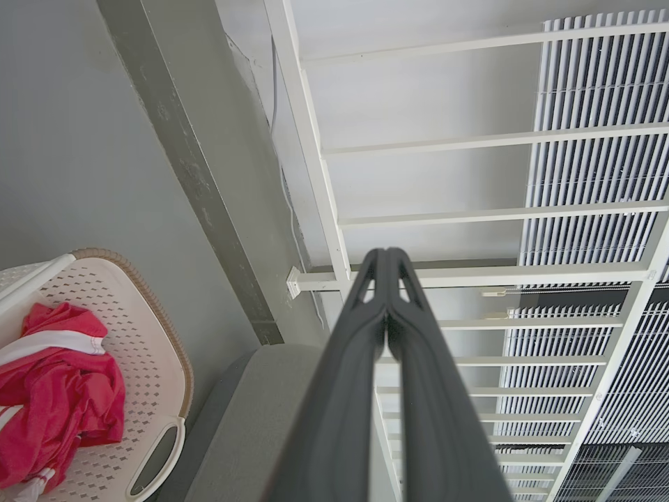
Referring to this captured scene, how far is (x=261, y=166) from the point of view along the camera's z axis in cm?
87.9

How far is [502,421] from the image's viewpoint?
123.0 centimetres

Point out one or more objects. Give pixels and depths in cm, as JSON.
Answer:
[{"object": "basket", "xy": [151, 328], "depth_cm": 48.3}]

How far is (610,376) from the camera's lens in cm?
96.7

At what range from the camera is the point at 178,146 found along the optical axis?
0.652m

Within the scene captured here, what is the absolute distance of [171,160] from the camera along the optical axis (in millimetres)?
673

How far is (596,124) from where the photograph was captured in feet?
2.208

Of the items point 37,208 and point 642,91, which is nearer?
point 37,208

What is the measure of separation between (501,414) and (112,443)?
1241 millimetres

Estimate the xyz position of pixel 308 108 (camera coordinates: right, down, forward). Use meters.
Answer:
(-0.053, -0.294, 0.699)

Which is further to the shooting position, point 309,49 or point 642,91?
point 309,49

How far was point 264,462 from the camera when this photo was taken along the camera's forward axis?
0.548 metres

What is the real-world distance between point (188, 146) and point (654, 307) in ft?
4.403

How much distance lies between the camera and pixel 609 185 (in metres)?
0.725

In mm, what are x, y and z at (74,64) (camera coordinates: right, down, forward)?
(-371, -267, 498)

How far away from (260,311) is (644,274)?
3.289 ft

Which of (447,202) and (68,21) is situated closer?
(68,21)

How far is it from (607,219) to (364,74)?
0.727 meters
